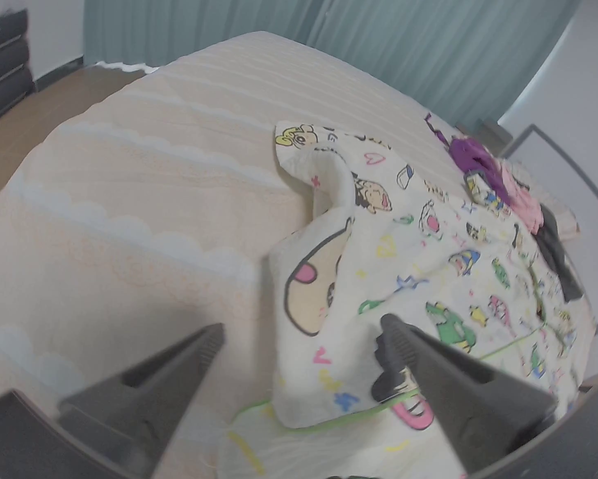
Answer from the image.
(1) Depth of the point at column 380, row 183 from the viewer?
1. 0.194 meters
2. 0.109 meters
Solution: 1
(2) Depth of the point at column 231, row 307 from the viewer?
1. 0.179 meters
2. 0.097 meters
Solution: 2
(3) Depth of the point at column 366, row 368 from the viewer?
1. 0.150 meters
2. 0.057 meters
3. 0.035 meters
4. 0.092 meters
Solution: 4
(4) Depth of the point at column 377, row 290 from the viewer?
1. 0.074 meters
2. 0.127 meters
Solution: 2
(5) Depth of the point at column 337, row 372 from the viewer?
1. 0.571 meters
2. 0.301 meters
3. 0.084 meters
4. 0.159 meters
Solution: 3
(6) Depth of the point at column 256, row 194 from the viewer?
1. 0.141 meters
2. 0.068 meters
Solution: 1
